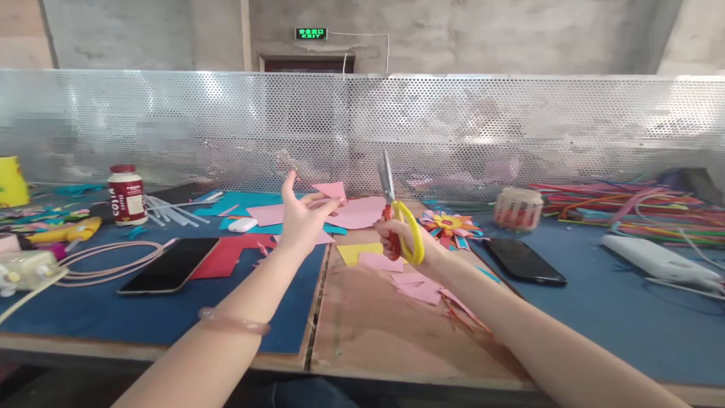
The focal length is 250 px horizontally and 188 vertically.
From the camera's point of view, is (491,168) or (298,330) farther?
(491,168)

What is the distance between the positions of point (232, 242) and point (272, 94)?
638 mm

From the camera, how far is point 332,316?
331 millimetres

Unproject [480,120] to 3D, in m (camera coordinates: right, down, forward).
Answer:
(0.341, -0.322, 0.731)

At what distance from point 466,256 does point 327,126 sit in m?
0.568

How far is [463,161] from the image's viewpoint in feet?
2.674

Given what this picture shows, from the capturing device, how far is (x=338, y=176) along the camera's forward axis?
81.1cm

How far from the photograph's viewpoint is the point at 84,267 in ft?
1.204

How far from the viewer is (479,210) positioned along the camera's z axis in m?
0.783

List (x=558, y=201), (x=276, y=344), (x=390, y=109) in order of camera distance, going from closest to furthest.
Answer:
(x=276, y=344)
(x=390, y=109)
(x=558, y=201)

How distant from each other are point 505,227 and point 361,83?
617 mm

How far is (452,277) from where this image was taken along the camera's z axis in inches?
12.81

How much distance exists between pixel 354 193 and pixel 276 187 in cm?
26.9

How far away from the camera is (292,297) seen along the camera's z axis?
34.4 cm

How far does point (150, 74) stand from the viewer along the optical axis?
0.787 m

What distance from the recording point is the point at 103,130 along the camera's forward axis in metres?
0.894

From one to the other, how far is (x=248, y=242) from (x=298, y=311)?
0.216 metres

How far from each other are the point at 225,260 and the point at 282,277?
0.168 m

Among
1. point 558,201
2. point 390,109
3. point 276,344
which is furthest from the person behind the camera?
point 558,201

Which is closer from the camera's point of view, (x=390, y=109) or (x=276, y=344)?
(x=276, y=344)

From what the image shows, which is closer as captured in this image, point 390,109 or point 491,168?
point 390,109

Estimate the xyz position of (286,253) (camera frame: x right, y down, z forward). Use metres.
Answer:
(-0.090, 0.076, 0.307)

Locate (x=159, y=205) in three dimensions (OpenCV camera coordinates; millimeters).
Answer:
(-544, 9, 634)
